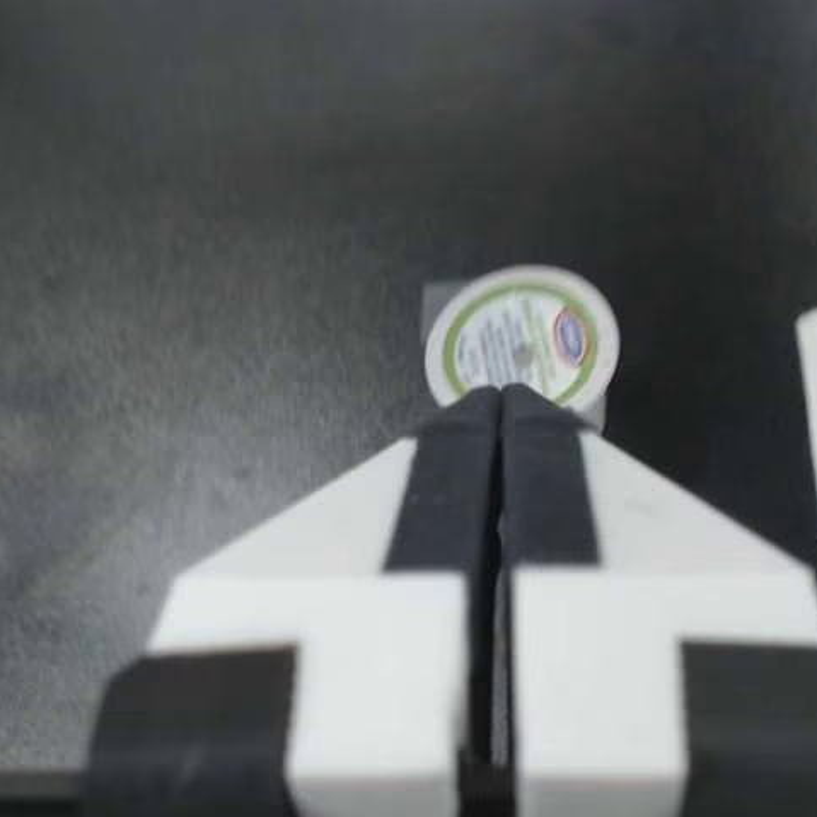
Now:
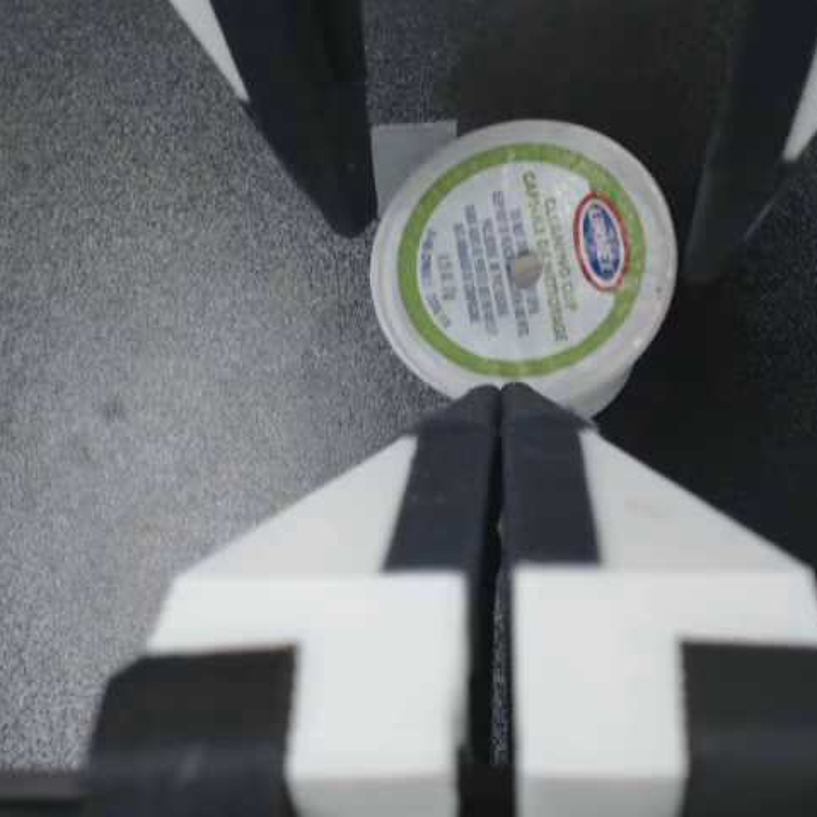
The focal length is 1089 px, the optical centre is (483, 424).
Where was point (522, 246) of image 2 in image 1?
[522, 342]
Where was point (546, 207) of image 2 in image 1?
[536, 318]
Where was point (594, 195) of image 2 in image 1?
[566, 308]
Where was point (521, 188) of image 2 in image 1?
[520, 309]
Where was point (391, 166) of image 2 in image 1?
[436, 310]
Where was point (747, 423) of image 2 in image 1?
[679, 466]
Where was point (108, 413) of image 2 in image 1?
[239, 477]
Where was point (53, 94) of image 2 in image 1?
[204, 272]
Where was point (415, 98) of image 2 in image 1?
[452, 267]
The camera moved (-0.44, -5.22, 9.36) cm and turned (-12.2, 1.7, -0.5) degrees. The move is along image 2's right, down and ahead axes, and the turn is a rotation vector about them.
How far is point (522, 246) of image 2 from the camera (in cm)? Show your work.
Same point in image 1: (522, 342)
Lens distortion: small
Corrected for the turn = (522, 342) rotated by (12.2, -1.7, 0.5) degrees = (492, 102)
Shift in y = 102 − 246 = -144 px
Pixels from centre = 102 − 424 = -322 px
Depth = (focal length × move down − pixels from centre × move ahead) / shift = (1089 × (-5.22) − (-322) × 9.36) / (-144) = (-5684.58 − (-3013.92)) / (-144) = -2670.66 / (-144) = 18.5 cm
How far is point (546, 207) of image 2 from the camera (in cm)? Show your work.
Same point in image 1: (536, 318)
Lens distortion: small
Corrected for the turn = (536, 318) rotated by (12.2, -1.7, 0.5) degrees = (507, 76)
Shift in y = 76 − 207 = -131 px
Pixels from centre = 76 − 424 = -348 px
Depth = (focal length × move down − pixels from centre × move ahead) / shift = (1089 × (-5.22) − (-348) × 9.36) / (-131) = (-5684.58 − (-3257.28)) / (-131) = -2427.3 / (-131) = 18.5 cm
